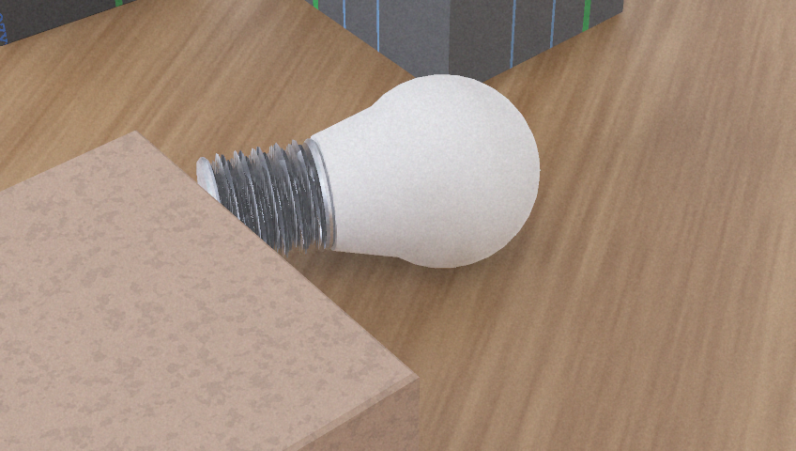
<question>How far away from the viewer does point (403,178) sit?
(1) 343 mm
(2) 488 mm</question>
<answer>(1) 343 mm</answer>
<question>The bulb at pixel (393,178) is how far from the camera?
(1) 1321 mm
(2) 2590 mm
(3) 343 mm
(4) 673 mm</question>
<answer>(3) 343 mm</answer>
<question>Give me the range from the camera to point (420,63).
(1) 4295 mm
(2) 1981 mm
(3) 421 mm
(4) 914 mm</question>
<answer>(3) 421 mm</answer>
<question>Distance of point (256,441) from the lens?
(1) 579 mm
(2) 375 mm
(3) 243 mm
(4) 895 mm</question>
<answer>(3) 243 mm</answer>
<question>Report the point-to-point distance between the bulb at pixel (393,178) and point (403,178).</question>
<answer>2 mm</answer>
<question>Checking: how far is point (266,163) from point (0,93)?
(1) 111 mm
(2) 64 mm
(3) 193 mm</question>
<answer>(1) 111 mm</answer>
